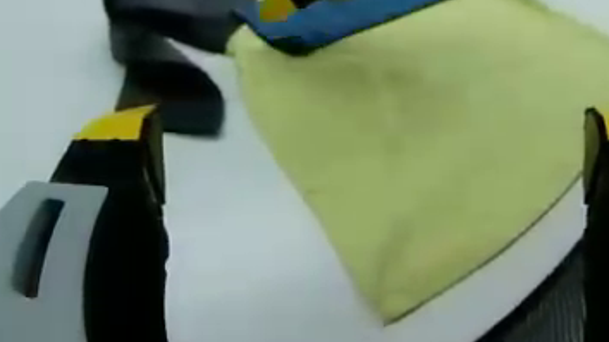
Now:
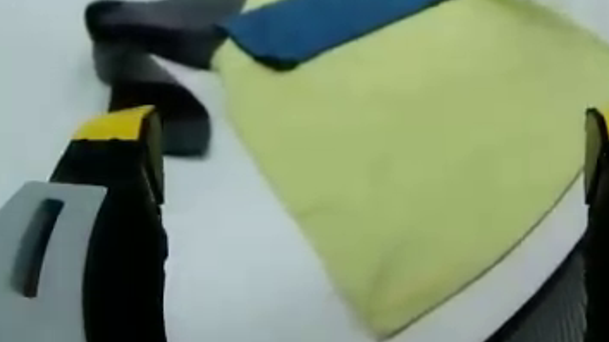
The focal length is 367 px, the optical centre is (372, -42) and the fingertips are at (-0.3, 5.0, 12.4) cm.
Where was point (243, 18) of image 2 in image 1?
[259, 6]
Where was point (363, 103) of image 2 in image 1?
[376, 90]
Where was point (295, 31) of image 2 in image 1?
[310, 20]
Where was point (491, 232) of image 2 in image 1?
[495, 222]
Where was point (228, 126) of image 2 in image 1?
[241, 108]
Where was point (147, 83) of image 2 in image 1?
[163, 63]
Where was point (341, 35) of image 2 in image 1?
[356, 24]
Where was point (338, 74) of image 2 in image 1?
[351, 62]
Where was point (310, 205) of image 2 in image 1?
[319, 186]
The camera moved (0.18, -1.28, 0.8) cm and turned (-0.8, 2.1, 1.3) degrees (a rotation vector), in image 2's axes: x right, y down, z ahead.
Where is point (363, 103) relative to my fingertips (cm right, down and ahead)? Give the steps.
Match in image 1: (376, 90)
Lens distortion: too large to triangulate
Depth ≈ 26.5 cm
Right of the camera ≈ -0.7 cm
Down from the camera ≈ 11.1 cm
Offset = (right, down, depth) − fingertips = (-0.7, 11.1, 26.5) − (-0.3, 5.0, 12.4) = (-0.4, 6.1, 14.1) cm
Is that point where the fingertips would close? no
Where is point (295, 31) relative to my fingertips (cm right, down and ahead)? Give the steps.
Match in image 1: (310, 20)
Lens distortion: too large to triangulate
Depth ≈ 32.8 cm
Right of the camera ≈ -7.1 cm
Down from the camera ≈ 6.7 cm
Offset = (right, down, depth) − fingertips = (-7.1, 6.7, 32.8) − (-0.3, 5.0, 12.4) = (-6.8, 1.7, 20.4) cm
Is that point where the fingertips would close? no
